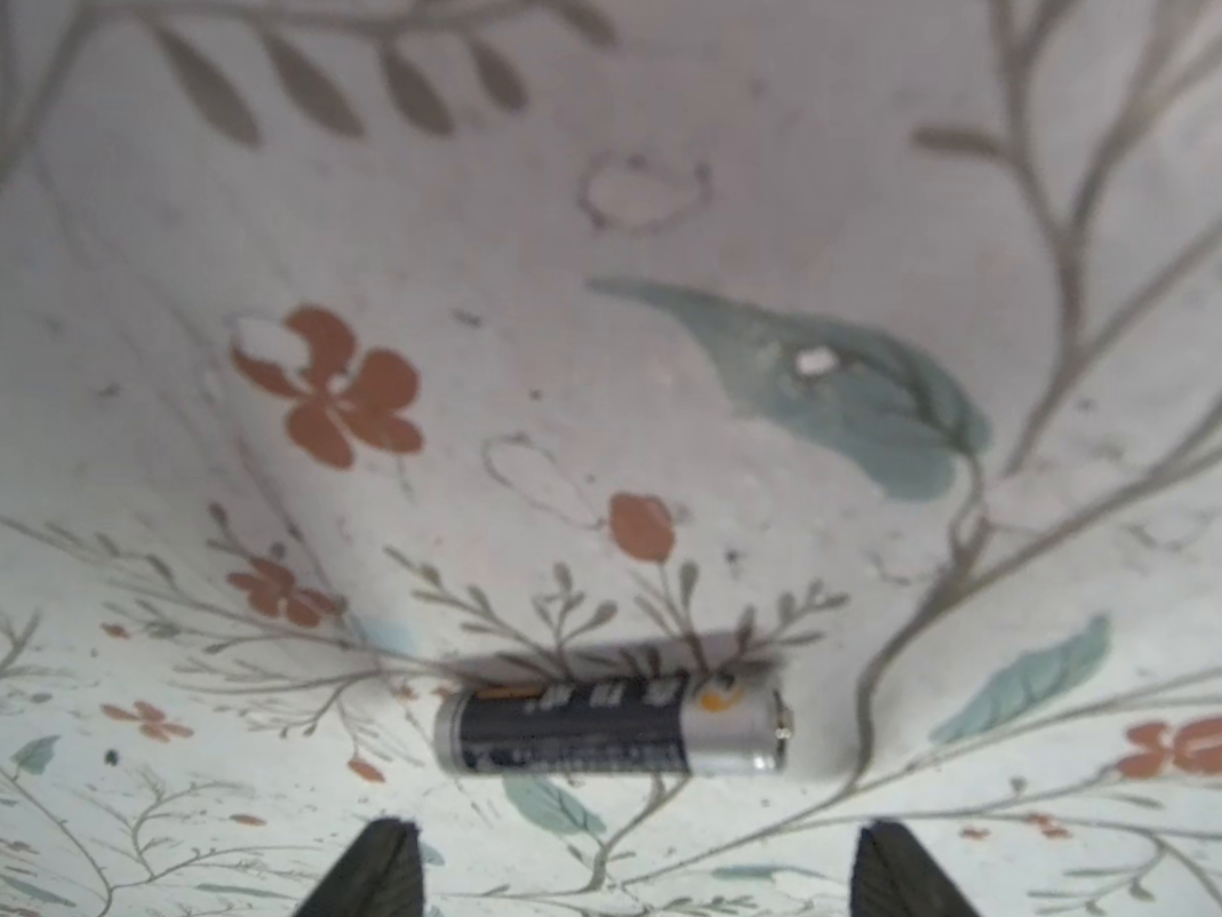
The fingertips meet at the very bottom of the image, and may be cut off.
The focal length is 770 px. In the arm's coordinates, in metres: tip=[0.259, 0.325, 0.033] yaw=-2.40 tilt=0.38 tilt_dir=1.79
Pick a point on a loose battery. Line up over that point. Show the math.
Loose battery: at (613, 728)
Where the gripper would land: (649, 746)
Offset right in the picture ≈ -0.004 m
Offset up in the picture ≈ 0.018 m
Picture right, in the arm's axes = (cos(yaw), sin(yaw)) = (cos(-2.40), sin(-2.40)) = (-0.737, -0.675)
Picture up, in the arm's axes = (-sin(yaw), cos(yaw)) = (0.675, -0.737)
Move = offset right · picture right + offset up · picture up = -0.004 · (-0.737, -0.675) + 0.018 · (0.675, -0.737) = (0.015, -0.011) m
New position = tip + move = (0.259, 0.325) + (0.015, -0.011) = (0.274, 0.314) m
Length of the move = √(0.015² + (-0.011)²) = 0.019 m
Lined up to begin with (within 0.02 m)? 0.019 < 0.02, so yes
